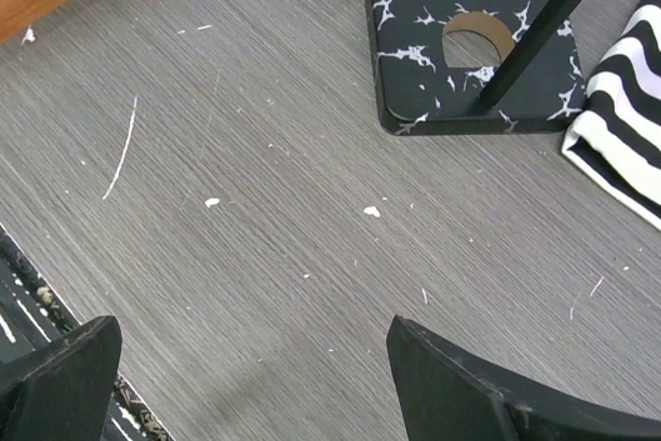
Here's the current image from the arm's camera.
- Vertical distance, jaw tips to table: 6 inches
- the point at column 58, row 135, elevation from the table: 0 inches
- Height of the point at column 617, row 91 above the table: 1 inch
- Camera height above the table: 12 inches
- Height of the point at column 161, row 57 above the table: 0 inches
